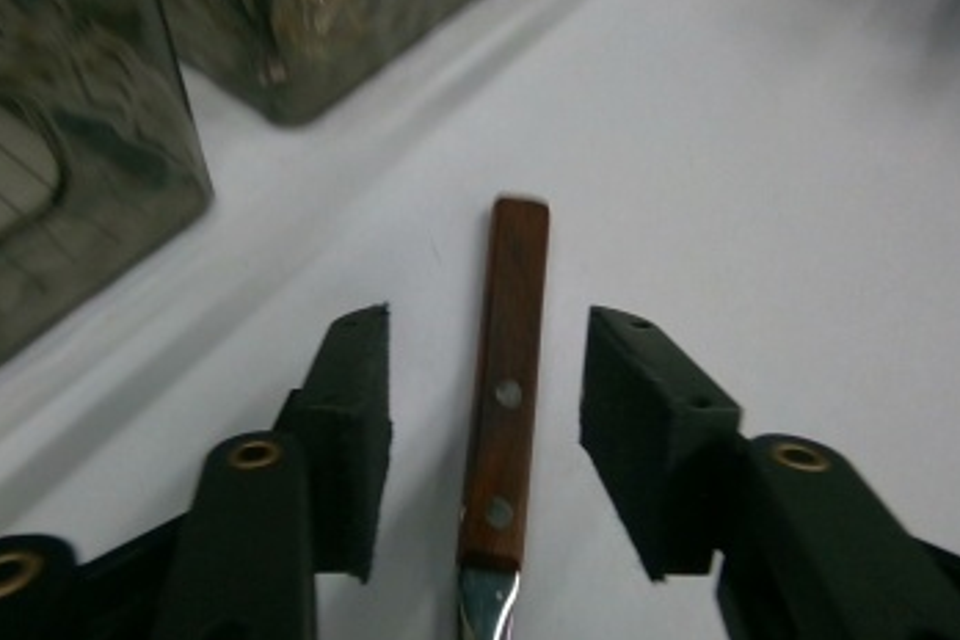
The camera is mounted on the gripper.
To fit around the brown wooden handle, the fingers should spread 0.014 meters.
